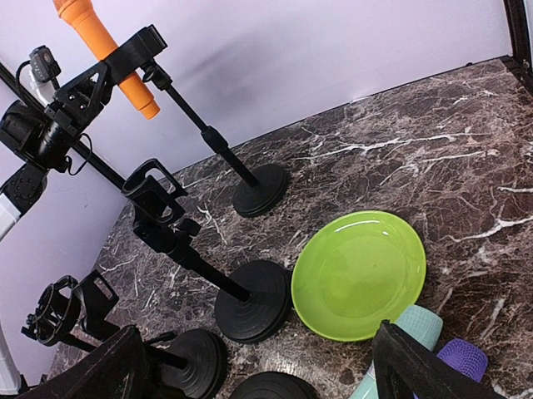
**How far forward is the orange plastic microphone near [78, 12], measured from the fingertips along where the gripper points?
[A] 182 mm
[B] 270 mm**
[B] 270 mm

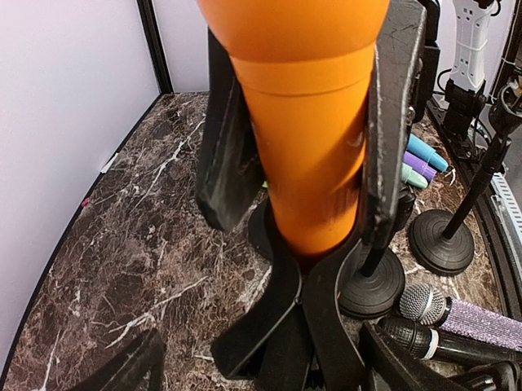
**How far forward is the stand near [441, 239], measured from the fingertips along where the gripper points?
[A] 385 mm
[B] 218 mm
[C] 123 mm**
[B] 218 mm

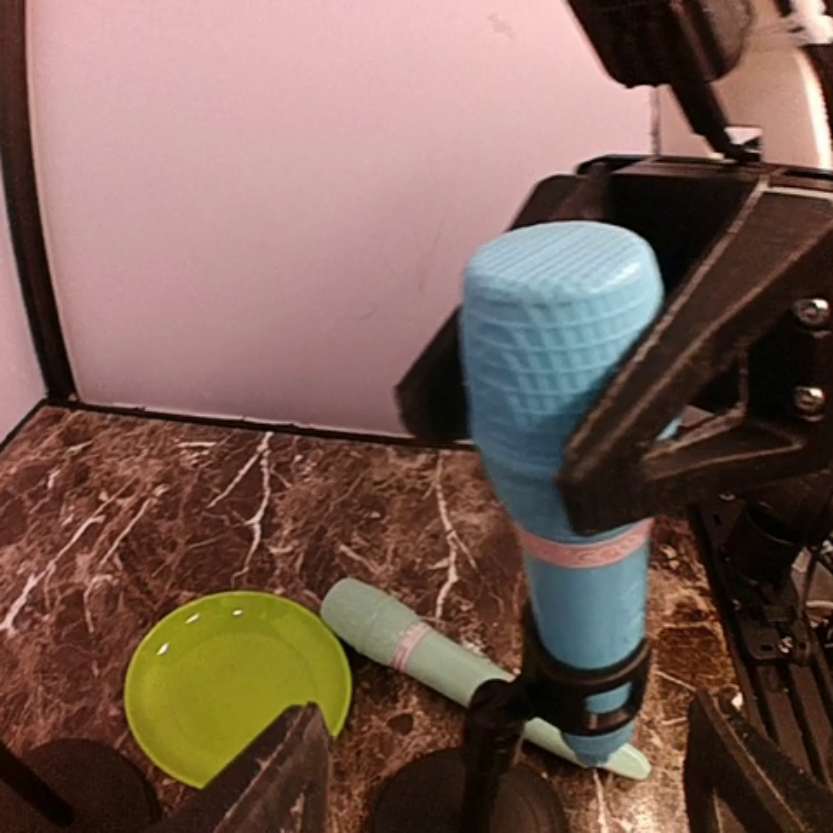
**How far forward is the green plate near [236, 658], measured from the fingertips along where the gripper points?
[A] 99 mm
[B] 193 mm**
[B] 193 mm

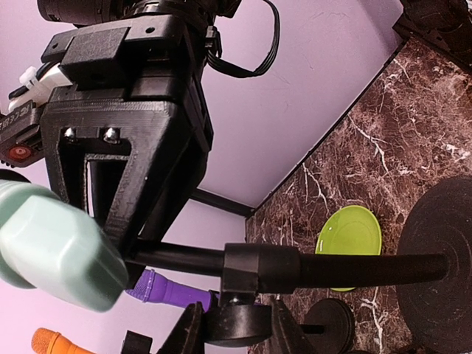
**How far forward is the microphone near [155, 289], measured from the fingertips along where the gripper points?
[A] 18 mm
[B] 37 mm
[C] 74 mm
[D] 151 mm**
[D] 151 mm

